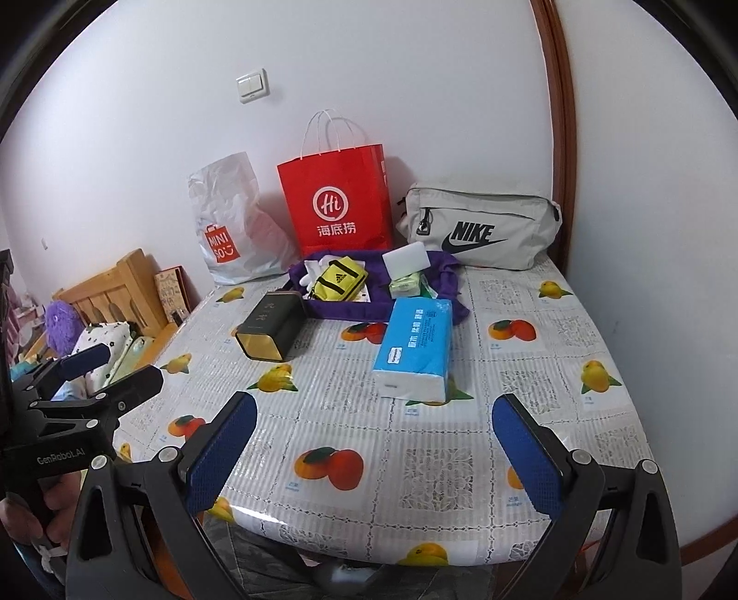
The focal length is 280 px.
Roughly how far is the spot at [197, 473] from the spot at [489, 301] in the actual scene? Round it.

0.52 meters

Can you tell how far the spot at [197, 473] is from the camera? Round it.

The depth is 0.06 meters.

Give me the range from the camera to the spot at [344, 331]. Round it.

I'd estimate 0.49 meters.

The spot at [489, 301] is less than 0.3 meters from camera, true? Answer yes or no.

No.

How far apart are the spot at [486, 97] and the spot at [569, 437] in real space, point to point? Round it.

It comes to 0.75 meters.

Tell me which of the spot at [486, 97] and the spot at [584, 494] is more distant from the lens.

The spot at [486, 97] sits farther back.

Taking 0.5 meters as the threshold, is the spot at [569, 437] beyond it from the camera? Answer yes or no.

No.

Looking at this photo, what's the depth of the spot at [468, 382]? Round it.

0.37 meters.

